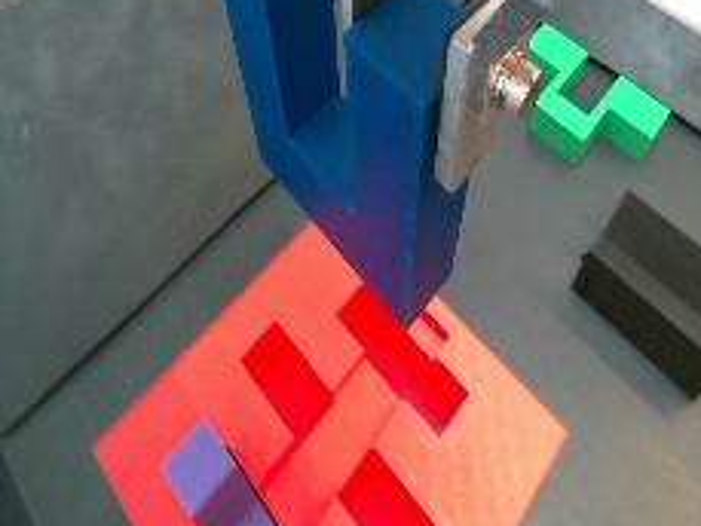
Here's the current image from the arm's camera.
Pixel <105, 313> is 0.7 in above the tabletop.
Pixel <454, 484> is 2.1 in above the tabletop.
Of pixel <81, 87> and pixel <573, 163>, pixel <81, 87> is higher.
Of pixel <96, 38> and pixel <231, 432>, pixel <231, 432> is lower.
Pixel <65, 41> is 5.3 in above the tabletop.
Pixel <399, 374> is 1.8 in above the tabletop.
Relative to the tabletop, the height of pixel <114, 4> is 5.4 in.
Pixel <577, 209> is 0.0 in above the tabletop.
